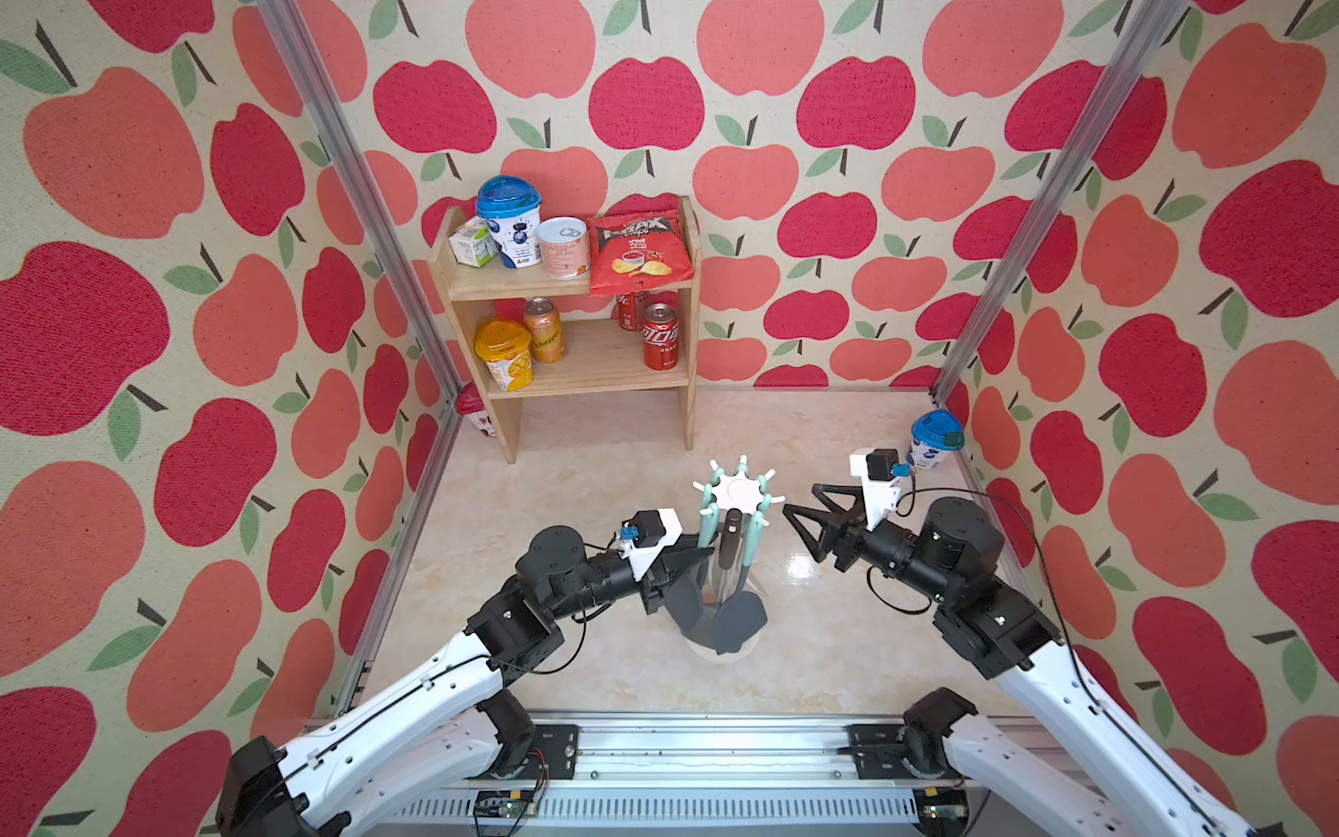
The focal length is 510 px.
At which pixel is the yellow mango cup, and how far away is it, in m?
(509, 364), 0.879 m
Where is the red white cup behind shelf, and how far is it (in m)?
(469, 403), 1.070 m
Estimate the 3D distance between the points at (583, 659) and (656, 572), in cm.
36.4
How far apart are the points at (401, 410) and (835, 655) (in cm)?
94.4
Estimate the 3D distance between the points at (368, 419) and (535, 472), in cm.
32.1
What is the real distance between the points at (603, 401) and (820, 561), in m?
0.720
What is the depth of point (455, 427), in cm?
119.3
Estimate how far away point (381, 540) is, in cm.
98.0
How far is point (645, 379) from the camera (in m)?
0.967
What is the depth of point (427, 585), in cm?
92.7
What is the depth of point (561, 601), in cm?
54.0
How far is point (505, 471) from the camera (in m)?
1.093
